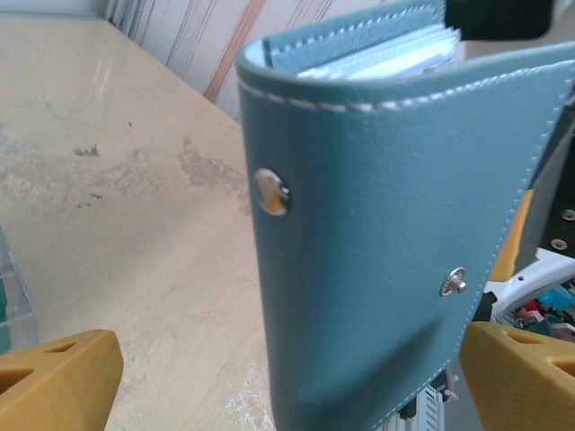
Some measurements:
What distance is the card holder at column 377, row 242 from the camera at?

It's about 5.5 centimeters away.

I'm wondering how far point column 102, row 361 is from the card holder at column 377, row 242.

Close to 7.6 centimeters.

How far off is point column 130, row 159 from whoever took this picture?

46.4 centimeters from the camera.

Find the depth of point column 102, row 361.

Approximately 8.8 centimeters.

